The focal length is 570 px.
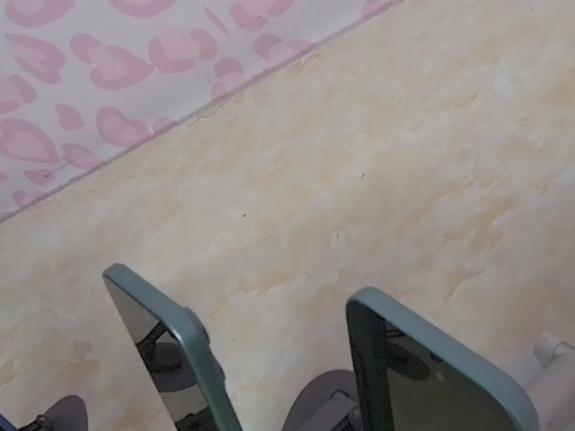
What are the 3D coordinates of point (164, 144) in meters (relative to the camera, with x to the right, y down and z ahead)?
(-0.128, -0.073, 0.630)

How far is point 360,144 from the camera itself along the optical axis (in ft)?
1.433

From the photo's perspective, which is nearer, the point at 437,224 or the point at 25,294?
the point at 437,224

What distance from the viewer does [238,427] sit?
226mm

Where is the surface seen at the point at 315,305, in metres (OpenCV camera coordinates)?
(0.022, 0.055, 0.387)

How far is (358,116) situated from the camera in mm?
453

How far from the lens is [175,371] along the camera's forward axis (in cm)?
23.4

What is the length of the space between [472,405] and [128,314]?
0.151 metres

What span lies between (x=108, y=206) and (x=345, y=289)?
0.348 meters

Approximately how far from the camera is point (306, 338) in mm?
379

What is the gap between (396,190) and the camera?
390 mm

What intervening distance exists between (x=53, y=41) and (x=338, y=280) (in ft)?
1.345

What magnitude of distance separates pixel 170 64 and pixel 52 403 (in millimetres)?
321

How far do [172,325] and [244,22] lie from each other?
16.62 inches

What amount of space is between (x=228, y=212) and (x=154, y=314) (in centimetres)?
28.9

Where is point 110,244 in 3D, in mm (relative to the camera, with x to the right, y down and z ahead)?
(-171, 24, 594)

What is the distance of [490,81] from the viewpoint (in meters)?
0.382

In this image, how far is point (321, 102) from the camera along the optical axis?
0.492m

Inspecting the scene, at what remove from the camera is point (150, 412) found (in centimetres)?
43.9
